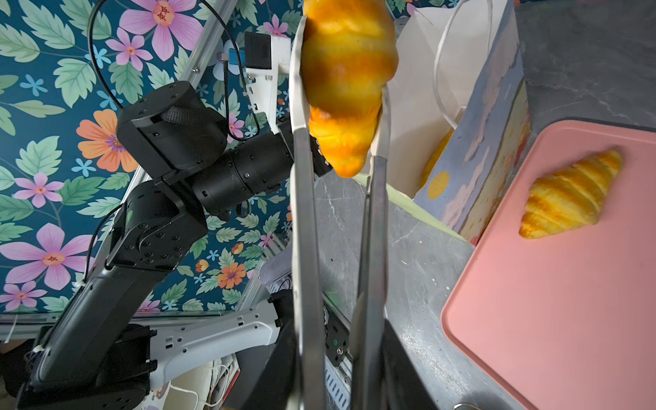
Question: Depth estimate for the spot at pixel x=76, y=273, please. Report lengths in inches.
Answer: 21.8 in

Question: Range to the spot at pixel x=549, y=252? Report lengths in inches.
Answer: 13.6 in

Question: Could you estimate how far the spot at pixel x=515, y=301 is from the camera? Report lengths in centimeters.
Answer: 36.1 cm

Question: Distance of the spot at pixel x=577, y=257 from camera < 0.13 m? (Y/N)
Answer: N

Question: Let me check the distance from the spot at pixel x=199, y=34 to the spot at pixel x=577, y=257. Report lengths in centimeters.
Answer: 75.4 cm

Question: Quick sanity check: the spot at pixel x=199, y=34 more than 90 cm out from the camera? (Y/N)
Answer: N

